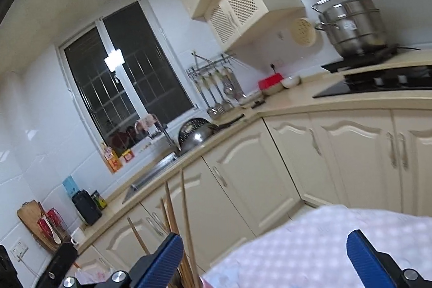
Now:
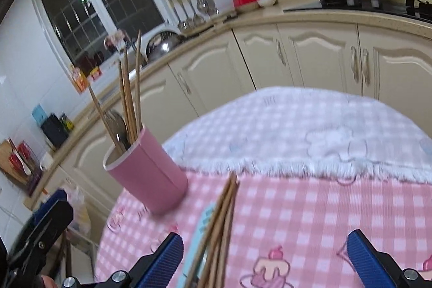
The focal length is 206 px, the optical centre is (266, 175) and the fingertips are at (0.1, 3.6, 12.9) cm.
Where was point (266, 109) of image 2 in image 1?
[322, 241]
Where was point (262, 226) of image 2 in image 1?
out of view
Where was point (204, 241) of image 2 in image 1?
out of view
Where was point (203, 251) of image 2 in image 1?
out of view
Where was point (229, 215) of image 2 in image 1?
out of view
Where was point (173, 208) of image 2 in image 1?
out of view
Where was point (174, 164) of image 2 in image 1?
out of view
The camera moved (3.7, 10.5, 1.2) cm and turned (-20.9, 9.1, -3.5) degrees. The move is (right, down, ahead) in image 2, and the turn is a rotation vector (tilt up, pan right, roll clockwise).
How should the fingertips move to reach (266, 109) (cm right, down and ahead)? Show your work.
In image 1: (322, 241)
Lens distortion: too large to triangulate
Estimated depth ≈ 34.6 cm
Right of the camera ≈ 0.1 cm
Down from the camera ≈ -11.4 cm
Offset = (right, down, depth) - fingertips = (0.1, -11.4, 34.6) - (0.1, 3.6, 12.9) = (0.0, -15.0, 21.7) cm
Between the fingers? no
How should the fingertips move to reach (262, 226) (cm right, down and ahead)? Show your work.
In image 1: out of view, so can't triangulate
Estimated depth ≈ 21.6 cm
Right of the camera ≈ -0.4 cm
Down from the camera ≈ 5.5 cm
Offset = (right, down, depth) - fingertips = (-0.4, 5.5, 21.6) - (0.1, 3.6, 12.9) = (-0.5, 1.9, 8.7) cm
Between the fingers? no
